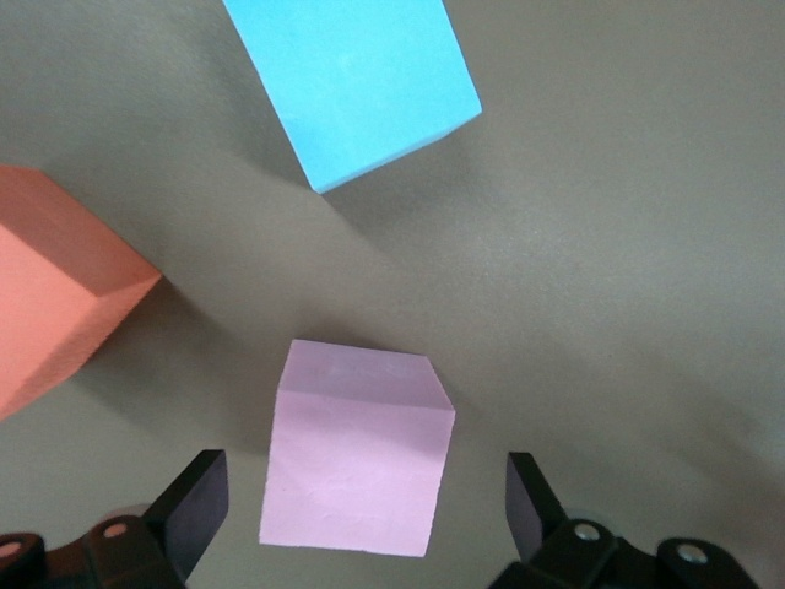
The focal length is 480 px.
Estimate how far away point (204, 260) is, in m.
0.20
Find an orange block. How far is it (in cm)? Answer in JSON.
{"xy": [71, 279], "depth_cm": 14.4}
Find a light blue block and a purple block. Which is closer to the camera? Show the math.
Light blue block: at (366, 80), depth: about 14.2 cm
Purple block: at (363, 420), depth: about 16.3 cm
Compare the depths: 14.2 < 16.3
Closer: light blue block
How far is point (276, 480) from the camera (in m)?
0.16
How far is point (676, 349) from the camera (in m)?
0.24
